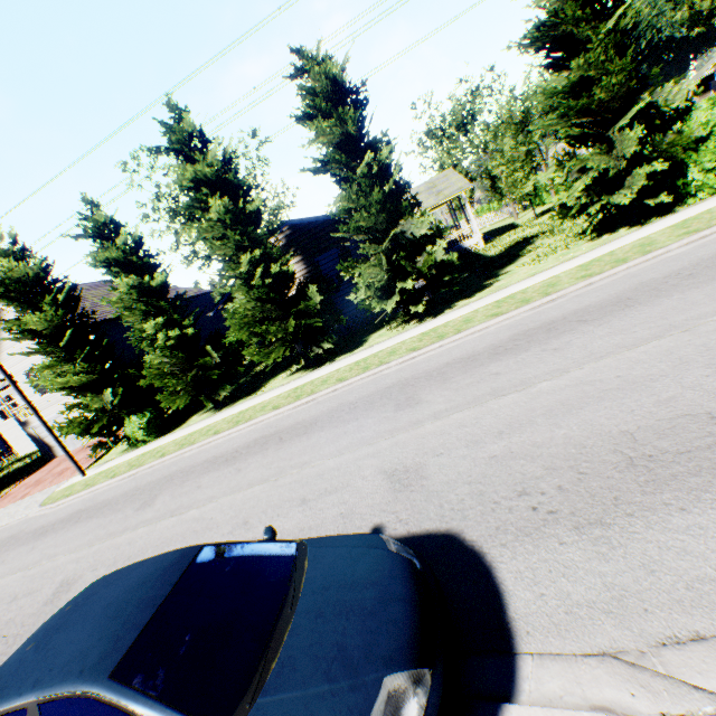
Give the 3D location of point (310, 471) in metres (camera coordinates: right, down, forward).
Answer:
(-0.98, 2.35, 7.41)

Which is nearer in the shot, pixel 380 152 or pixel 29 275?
pixel 380 152

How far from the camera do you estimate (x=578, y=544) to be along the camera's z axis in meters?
3.47

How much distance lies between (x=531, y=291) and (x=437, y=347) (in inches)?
140

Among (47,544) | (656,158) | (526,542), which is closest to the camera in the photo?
(526,542)

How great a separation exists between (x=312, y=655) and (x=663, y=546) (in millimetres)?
3069

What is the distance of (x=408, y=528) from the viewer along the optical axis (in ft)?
15.5

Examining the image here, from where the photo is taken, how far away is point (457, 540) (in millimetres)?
4164

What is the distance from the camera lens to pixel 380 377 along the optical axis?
35.6ft

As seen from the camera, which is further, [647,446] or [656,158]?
[656,158]

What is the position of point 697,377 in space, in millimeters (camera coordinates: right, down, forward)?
(4512, 260, 4758)

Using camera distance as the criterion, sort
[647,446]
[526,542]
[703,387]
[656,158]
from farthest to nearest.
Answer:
[656,158], [703,387], [647,446], [526,542]

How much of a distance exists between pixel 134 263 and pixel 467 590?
57.3 ft

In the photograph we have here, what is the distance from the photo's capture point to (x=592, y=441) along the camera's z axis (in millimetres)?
4590

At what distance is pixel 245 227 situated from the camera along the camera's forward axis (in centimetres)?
1427

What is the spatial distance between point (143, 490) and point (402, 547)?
434 inches

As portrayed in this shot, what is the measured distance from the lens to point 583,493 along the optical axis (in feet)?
13.0

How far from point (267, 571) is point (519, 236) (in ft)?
85.8

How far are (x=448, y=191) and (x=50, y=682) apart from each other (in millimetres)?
29380

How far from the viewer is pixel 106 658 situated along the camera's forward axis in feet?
8.58

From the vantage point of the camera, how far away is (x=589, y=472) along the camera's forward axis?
4.18m

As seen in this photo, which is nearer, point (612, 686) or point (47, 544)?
point (612, 686)

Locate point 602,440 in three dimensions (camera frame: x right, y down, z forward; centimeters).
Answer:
(309, 104, 453)
